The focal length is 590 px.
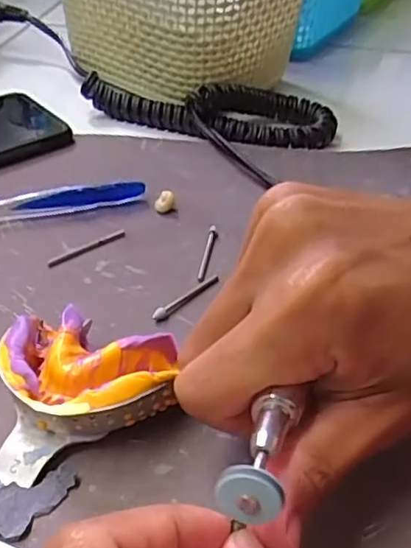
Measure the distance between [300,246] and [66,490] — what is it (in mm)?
105

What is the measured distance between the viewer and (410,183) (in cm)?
35.3

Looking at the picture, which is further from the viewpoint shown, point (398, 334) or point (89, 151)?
point (89, 151)

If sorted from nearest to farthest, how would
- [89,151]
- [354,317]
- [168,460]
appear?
[354,317], [168,460], [89,151]

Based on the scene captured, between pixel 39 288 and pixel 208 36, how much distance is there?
7.97 inches

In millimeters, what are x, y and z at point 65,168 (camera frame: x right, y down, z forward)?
(-86, -60, 373)

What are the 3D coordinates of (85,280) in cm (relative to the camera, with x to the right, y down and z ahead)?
(-5.7, 0.4, 27.8)

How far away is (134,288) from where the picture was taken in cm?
27.3

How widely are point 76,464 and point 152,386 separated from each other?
0.125 feet

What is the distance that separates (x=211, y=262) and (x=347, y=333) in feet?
0.470

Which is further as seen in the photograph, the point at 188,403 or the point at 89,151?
the point at 89,151

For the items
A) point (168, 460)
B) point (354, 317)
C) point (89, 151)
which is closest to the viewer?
point (354, 317)

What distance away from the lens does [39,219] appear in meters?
0.317

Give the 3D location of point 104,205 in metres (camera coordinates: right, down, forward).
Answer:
(-0.055, -0.033, 0.326)

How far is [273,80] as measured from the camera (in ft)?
1.470

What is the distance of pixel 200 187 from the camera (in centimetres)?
35.3

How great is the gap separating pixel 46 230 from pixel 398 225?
187 millimetres

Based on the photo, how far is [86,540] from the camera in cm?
9.8

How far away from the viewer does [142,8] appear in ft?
1.331

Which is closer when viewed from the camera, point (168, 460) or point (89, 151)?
point (168, 460)

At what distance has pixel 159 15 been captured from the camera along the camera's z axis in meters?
0.396

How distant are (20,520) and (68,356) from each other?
6.0 cm

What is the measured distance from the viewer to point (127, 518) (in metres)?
0.109
